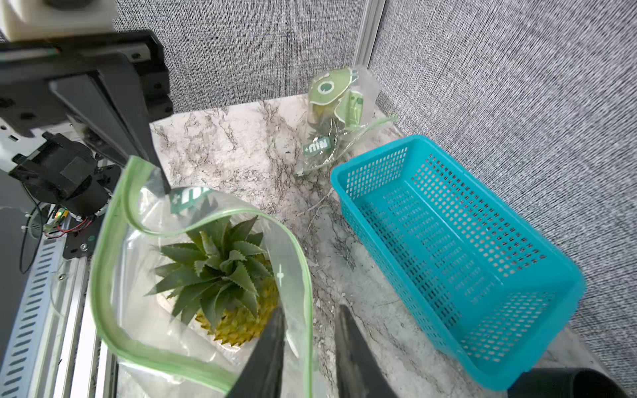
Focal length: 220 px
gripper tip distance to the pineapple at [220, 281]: 14 centimetres
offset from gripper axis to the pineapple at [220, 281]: left 8 centimetres, down 7 centimetres
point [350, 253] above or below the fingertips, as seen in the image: above
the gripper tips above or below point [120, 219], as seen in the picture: below
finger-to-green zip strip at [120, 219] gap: 14 centimetres
